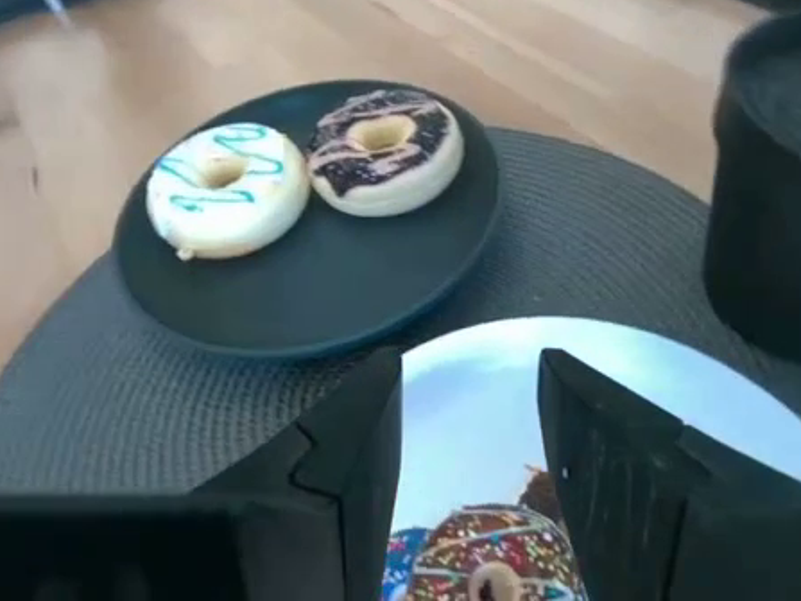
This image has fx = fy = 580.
is the gripper right of the white plate at (710, 395)
(Y/N)
=> N
Would moving the gripper 0.04m in its pointing direction leave it still before the sprinkled chocolate donut at (481, 557)? (Y/N)
=> N
Does the hand's line of travel pass the sprinkled chocolate donut at (481, 557) at a distance of 0.034m or less? (Y/N)
=> N
Determine the axial distance between the fingertips and the white plate at (710, 395). Tell me briefly.
=> About 0.088m, forward only.
Give the vertical distance between the gripper's pointing direction and the white plate at (710, 395) in the hand-mounted camera view. Tell me briefly.
=> It's 0.060m down.
